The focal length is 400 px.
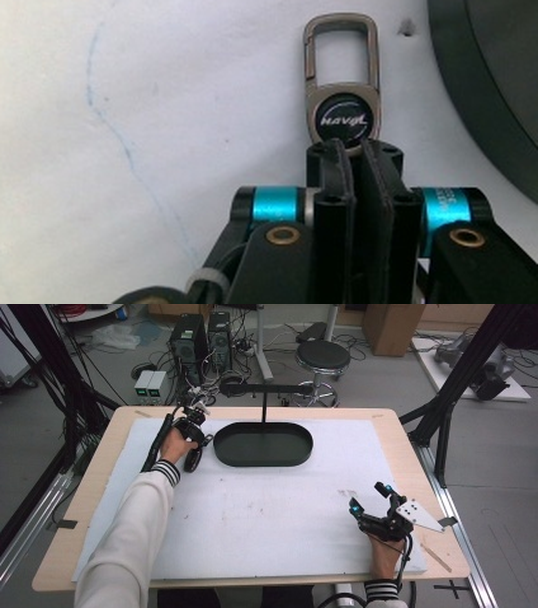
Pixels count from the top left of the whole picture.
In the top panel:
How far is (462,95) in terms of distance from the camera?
10.0 centimetres

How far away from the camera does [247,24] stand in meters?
0.122

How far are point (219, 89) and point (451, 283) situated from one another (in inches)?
3.33

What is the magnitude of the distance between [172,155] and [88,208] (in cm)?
3.0

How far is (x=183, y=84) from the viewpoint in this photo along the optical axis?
0.405 feet

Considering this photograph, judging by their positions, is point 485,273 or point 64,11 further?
point 64,11

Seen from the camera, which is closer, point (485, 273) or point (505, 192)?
point (485, 273)

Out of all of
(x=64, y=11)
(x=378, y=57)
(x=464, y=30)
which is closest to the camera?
(x=464, y=30)

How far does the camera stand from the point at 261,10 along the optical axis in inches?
4.78

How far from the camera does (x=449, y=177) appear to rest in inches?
4.22

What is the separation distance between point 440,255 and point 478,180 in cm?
5.1

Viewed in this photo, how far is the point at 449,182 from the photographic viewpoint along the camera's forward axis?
0.107 m

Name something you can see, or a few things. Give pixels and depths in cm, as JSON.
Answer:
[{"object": "round black badge", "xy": [345, 121], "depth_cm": 9.7}]

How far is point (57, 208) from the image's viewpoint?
0.414 ft

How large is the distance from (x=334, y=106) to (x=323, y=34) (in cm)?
2.9

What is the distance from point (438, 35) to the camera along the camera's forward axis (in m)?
0.104

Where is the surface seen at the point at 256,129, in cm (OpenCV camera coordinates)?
(-0.3, -0.6, 11.8)

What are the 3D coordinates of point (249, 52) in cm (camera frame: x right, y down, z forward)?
(-0.6, -3.0, 12.1)
